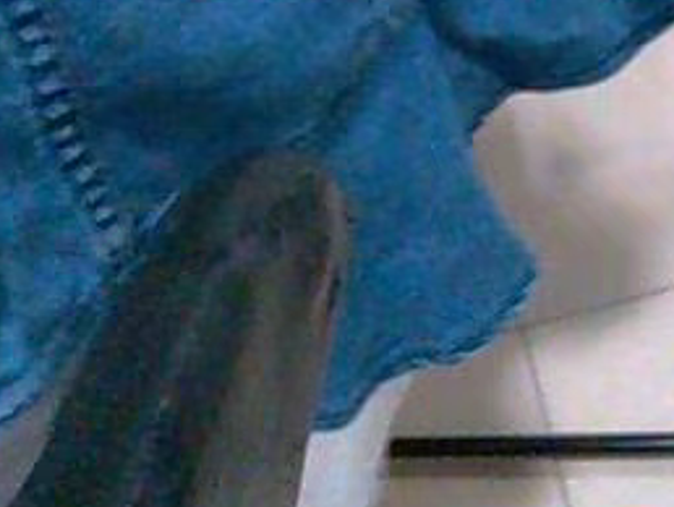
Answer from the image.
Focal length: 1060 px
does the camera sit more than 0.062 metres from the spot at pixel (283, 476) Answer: Yes.
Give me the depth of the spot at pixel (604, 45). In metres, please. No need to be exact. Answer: 0.46 metres.
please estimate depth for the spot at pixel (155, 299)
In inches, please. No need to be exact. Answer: 3 inches.
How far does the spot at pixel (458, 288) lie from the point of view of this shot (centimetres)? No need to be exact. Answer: 43 centimetres.
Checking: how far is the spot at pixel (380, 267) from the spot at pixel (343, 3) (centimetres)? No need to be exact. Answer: 12 centimetres.
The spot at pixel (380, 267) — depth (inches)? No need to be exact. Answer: 16 inches.
